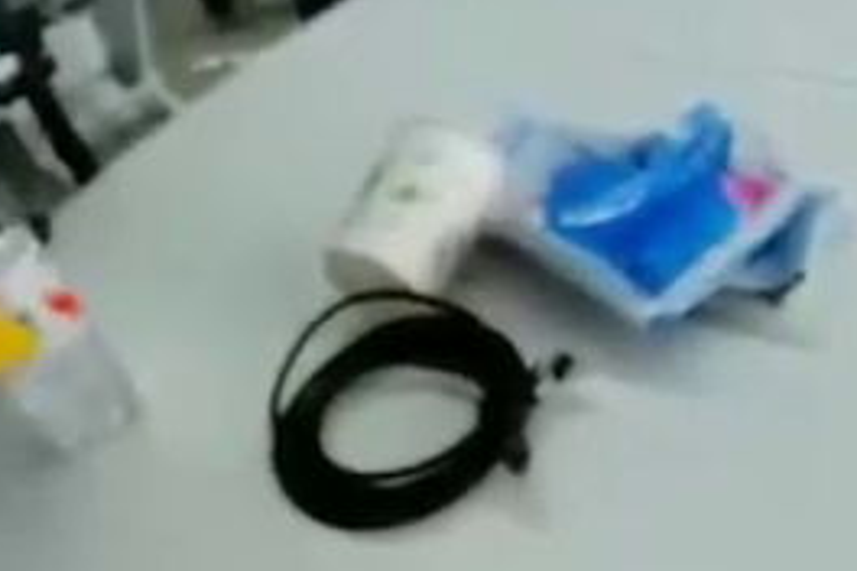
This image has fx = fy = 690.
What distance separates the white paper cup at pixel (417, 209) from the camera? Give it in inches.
roughly 11.6 in
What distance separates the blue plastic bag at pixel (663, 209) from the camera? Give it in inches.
roughly 10.9 in
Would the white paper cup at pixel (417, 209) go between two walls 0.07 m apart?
yes
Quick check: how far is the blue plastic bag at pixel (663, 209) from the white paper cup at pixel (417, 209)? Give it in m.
roughly 0.111 m
